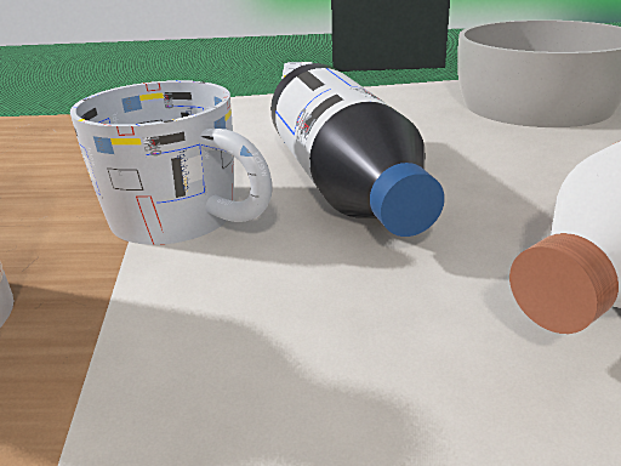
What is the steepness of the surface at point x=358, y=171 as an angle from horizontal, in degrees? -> 65°.
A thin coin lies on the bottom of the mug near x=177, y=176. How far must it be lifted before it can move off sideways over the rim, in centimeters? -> 6.0 cm.
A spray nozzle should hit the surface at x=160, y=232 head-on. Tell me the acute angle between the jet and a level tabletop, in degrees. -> 7°.
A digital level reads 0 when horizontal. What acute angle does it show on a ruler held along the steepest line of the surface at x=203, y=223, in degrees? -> 82°.
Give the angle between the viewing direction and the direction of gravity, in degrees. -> 61°.
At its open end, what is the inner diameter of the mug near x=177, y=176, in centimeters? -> 7.2 cm.
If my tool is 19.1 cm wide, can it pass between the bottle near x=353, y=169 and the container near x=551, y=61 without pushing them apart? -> No.
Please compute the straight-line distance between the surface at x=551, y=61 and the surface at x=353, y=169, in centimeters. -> 20.1 cm.
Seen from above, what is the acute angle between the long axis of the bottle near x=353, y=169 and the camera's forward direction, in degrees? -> 15°.
